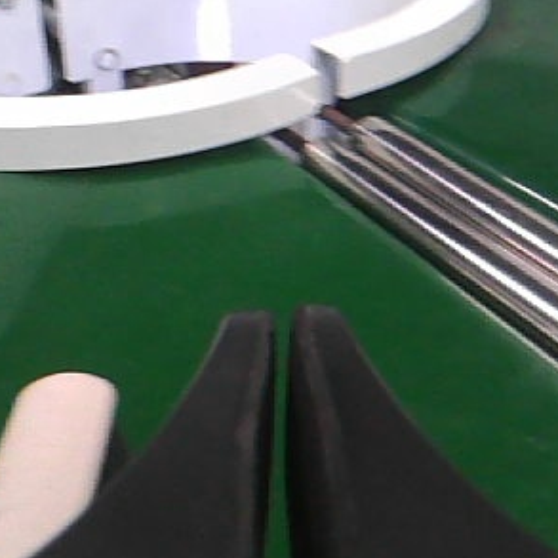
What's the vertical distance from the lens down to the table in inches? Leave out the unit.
12.4
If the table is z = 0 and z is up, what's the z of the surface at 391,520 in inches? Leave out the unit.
9.9
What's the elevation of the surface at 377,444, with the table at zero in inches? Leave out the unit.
9.7
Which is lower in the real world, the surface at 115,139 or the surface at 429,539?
surface at 115,139
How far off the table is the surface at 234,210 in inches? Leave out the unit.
0.0
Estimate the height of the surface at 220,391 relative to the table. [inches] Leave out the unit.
9.5
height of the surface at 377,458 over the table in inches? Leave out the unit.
9.7
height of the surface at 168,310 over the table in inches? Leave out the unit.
0.0
